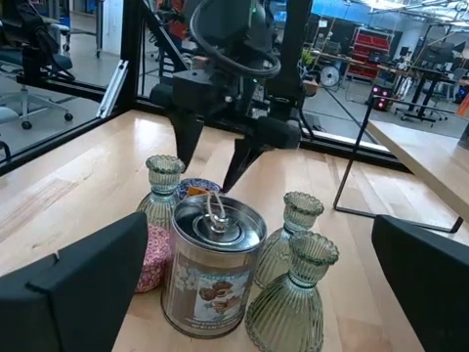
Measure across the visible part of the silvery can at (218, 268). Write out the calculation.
Real size ≈ 6.1 cm
Edge pixels: (173, 256), (252, 278)
Size in pixels = √((252 - 173)² + (278 - 256)²) = 82 px
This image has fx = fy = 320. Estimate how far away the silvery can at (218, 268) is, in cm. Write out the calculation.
Depth = focal length · real size / size in pixels = 320 · 6.1 / 82 = 23.8 cm
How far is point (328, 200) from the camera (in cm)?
52.4
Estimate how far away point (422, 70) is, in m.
3.46
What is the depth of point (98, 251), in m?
0.07
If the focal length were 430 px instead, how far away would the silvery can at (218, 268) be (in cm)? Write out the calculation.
Depth = focal length · real size / size in pixels = 430 · 6.1 / 82 = 32.0 cm
